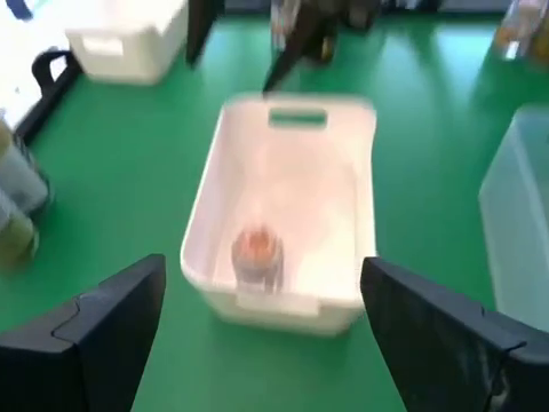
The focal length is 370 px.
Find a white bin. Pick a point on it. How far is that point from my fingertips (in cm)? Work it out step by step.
Where the fingertips would meet: pixel (264, 274), depth: about 11.0 cm
White bin: pixel (286, 177), depth: about 38.8 cm
Ahead = object depth - fingertip depth = 38.8 - 11.0 = 27.8 cm
Right of the fingertips: about 4.9 cm
Down from the fingertips: about -5.2 cm
Distance = sqrt(ahead^2 + right^2 + down^2) = sqrt(27.8^2 + 4.9^2 + (-5.2)^2) = 28.7 cm
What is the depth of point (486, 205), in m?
0.331
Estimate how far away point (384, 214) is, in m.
0.356
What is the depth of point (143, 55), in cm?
48.5
